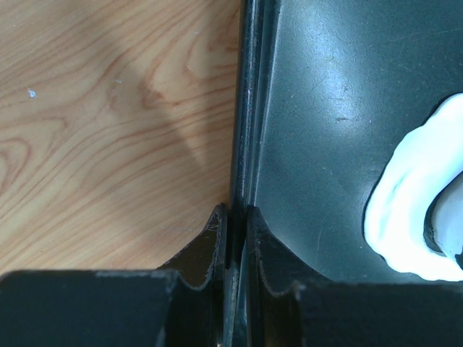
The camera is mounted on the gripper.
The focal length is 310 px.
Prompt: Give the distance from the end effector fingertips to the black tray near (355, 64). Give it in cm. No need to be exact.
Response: 8 centimetres

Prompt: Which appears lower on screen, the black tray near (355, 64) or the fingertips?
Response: the fingertips

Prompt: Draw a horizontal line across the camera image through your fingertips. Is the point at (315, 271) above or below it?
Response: below

